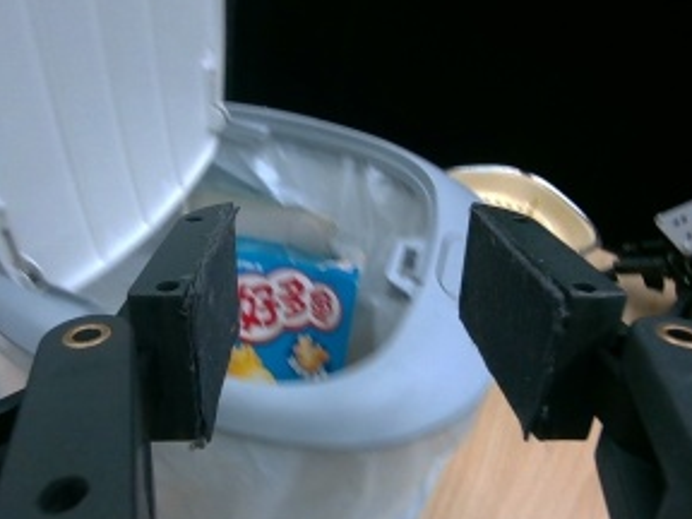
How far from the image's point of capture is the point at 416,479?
18.0cm

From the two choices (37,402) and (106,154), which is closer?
(37,402)

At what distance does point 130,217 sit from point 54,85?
7.2 cm

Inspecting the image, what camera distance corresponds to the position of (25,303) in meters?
0.16

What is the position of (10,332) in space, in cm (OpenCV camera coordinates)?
(-10.3, 2.3, 15.2)

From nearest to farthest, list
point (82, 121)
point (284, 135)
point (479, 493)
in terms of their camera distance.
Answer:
point (82, 121) < point (284, 135) < point (479, 493)

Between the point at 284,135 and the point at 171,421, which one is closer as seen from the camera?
the point at 171,421

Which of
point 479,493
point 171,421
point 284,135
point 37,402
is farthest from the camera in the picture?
point 479,493

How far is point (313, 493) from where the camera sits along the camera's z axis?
0.515 feet

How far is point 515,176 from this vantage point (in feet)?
1.77

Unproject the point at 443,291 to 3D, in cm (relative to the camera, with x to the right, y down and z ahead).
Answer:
(3.5, 1.2, 19.1)

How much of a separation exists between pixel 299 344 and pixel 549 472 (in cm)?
25.5

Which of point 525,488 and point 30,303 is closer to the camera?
point 30,303

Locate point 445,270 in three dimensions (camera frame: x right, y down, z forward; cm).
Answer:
(3.8, 0.4, 20.3)

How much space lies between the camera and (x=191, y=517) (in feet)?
0.53

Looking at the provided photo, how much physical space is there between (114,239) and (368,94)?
1256 millimetres

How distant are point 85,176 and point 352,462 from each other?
144 mm

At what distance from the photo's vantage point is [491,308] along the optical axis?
102mm

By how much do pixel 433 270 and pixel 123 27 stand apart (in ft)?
0.50

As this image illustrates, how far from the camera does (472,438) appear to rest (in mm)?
439

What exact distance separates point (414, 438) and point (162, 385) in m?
0.10

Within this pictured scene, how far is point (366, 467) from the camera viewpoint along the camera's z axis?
15.6 cm

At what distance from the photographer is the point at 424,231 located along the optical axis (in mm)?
246
